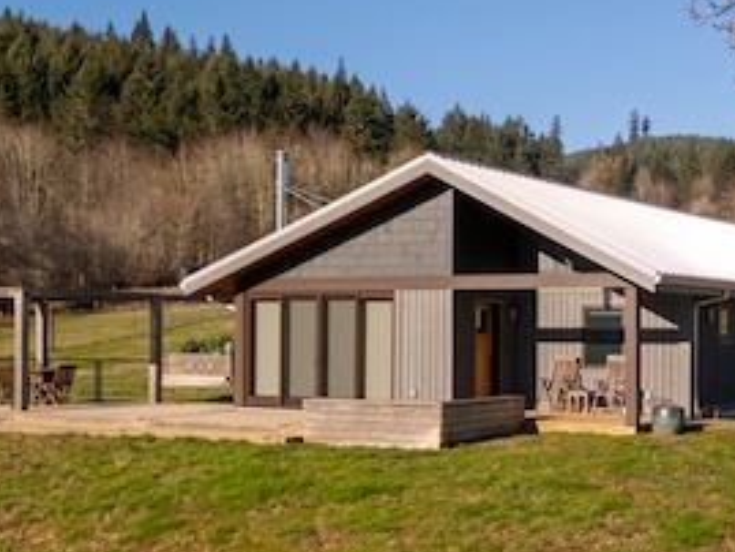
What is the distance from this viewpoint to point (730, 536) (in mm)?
12053

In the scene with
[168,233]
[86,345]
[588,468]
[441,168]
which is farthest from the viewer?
[168,233]

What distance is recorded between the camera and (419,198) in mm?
22238

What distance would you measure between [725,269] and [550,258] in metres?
3.52

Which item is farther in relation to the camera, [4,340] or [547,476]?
[4,340]

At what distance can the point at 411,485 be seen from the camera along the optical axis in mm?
15117

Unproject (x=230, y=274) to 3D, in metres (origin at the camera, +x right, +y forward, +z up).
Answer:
(-2.61, 23.64, 0.00)

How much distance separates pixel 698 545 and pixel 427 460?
5347 millimetres

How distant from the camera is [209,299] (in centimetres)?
2565

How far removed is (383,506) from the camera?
1416cm

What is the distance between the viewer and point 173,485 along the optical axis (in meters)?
16.1

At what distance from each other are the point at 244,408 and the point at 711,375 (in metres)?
9.13

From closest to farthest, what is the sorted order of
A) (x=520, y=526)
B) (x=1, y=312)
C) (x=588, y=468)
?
1. (x=520, y=526)
2. (x=588, y=468)
3. (x=1, y=312)

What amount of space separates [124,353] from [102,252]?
111 ft

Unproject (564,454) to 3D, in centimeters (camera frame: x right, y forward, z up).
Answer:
(280, 1661, -255)

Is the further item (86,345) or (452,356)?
(86,345)

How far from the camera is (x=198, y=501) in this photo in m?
15.2

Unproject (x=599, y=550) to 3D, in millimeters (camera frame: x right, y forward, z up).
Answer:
(2402, 11984, -2846)

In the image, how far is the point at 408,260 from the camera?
72.8 feet

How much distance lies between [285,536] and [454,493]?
2358mm

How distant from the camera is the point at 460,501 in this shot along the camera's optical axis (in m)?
14.2

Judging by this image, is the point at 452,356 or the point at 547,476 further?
the point at 452,356

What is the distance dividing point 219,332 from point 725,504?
36860 millimetres
